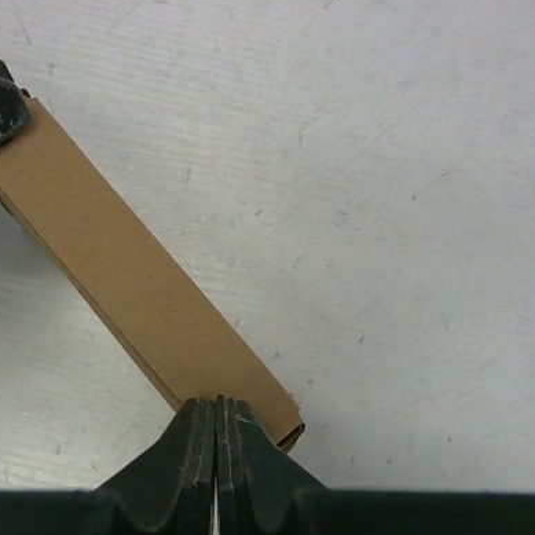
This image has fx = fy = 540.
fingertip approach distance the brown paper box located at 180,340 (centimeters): 1.1
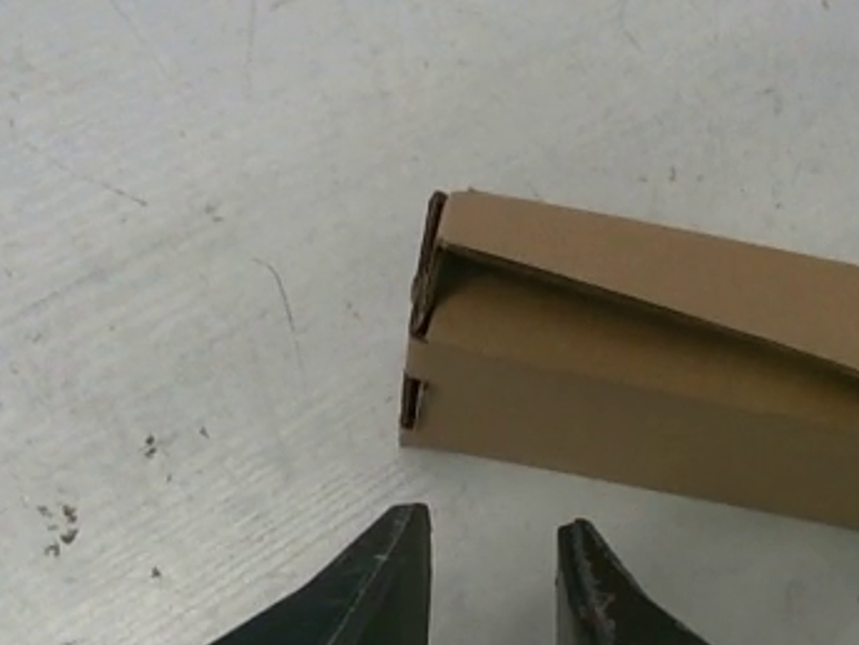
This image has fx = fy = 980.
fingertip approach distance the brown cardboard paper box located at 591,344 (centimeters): 2.7
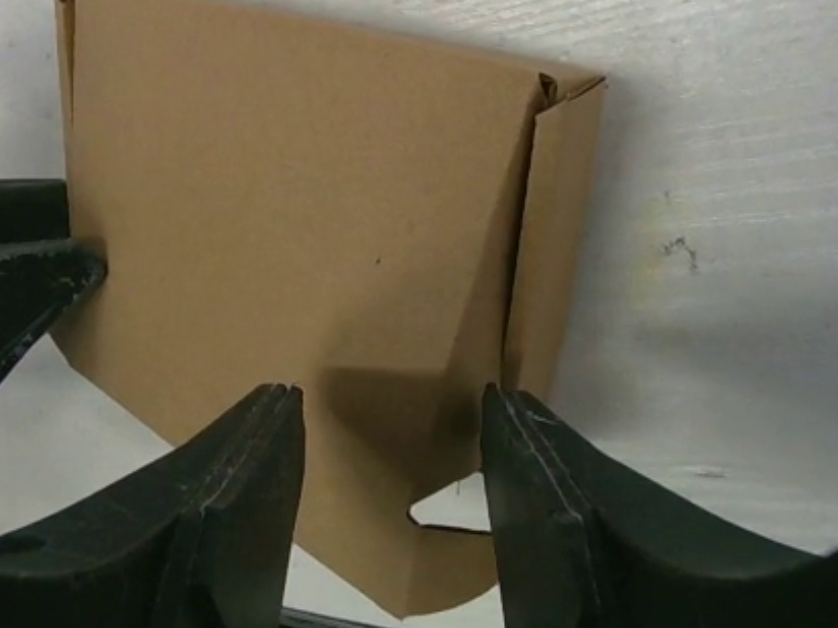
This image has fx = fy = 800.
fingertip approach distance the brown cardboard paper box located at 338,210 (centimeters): 2.5
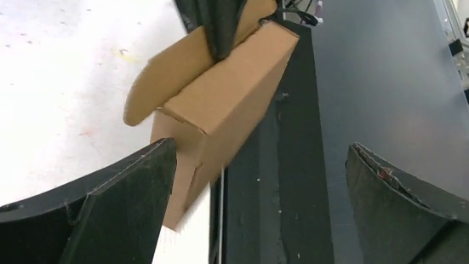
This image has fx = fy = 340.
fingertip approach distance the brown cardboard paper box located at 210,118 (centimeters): 1.1
